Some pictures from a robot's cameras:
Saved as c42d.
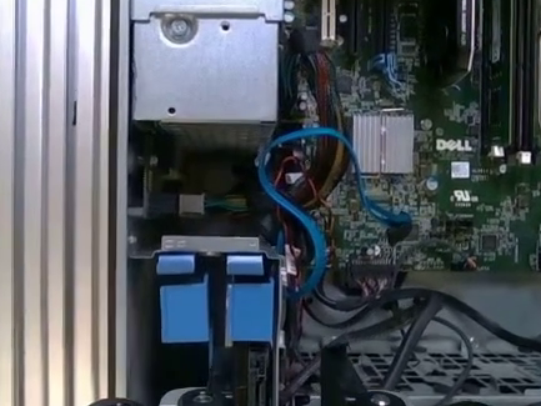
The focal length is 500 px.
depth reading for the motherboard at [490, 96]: 366 mm
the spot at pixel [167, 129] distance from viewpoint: 232 mm
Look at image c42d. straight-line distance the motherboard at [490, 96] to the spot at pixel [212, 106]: 241 mm
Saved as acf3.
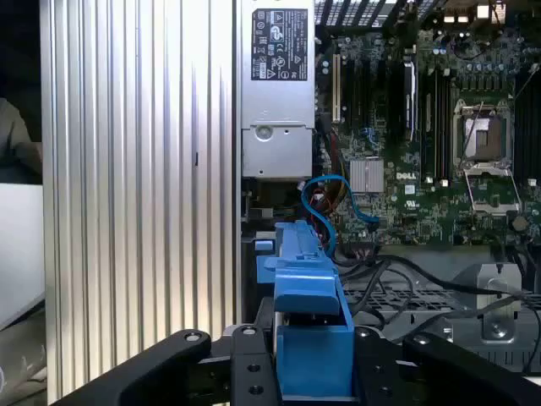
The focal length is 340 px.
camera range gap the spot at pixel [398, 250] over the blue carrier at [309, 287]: 355 mm
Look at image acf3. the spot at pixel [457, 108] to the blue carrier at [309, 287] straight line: 439 mm
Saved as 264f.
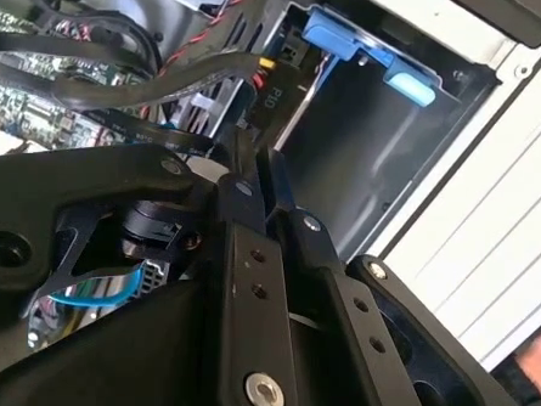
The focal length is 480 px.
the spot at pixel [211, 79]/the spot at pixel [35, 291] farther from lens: the spot at pixel [211, 79]
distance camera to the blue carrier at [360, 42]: 159 mm
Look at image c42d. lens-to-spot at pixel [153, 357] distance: 284 mm
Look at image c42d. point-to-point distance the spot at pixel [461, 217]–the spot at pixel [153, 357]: 241 mm
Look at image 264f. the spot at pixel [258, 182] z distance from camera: 134 mm
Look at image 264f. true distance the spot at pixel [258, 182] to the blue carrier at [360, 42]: 63 mm
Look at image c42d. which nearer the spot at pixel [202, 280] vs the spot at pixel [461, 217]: the spot at pixel [202, 280]
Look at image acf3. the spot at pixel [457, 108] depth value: 441 mm
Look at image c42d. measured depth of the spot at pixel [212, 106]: 213 mm
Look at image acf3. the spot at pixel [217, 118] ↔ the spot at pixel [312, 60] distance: 201 mm
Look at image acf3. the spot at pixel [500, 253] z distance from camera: 452 mm
